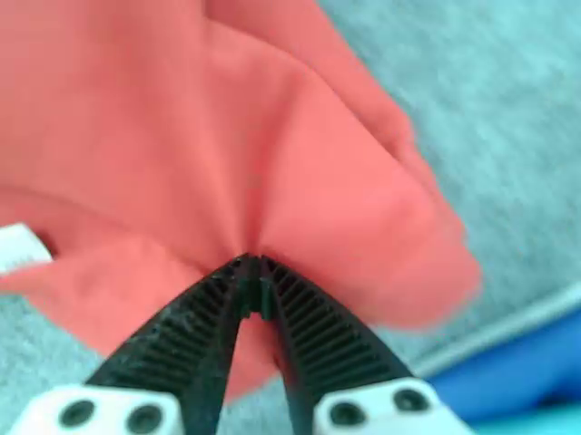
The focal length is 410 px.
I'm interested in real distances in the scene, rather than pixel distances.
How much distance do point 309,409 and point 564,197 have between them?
0.133 metres

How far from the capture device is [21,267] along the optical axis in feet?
0.510

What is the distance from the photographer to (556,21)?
0.427ft

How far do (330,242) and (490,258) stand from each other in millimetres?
70

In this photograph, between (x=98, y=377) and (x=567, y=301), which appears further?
(x=567, y=301)

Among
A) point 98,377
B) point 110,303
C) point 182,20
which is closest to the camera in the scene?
point 98,377

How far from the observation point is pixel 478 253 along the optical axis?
16.6cm

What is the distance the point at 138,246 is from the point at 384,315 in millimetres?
97

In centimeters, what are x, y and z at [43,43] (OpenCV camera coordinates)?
(-7.7, -5.4, 13.1)

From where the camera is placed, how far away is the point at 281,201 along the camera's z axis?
14.3 cm

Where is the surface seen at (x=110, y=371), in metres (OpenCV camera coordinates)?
(-0.035, 0.032, 0.083)

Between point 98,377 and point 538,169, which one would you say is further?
point 538,169

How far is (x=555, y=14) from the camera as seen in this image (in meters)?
0.129

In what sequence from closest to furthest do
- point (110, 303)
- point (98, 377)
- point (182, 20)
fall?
point (98, 377), point (182, 20), point (110, 303)

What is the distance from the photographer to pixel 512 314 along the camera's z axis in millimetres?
179

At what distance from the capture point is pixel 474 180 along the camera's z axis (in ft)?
0.504

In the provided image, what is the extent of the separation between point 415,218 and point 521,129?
1.93 inches

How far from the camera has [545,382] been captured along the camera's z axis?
161mm

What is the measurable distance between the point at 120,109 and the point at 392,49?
3.61 inches

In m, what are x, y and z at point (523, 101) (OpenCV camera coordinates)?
(0.081, -0.038, 0.142)

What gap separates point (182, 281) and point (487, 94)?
0.127 metres

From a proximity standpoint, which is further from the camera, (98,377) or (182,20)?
(182,20)

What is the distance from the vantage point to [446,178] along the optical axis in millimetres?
153
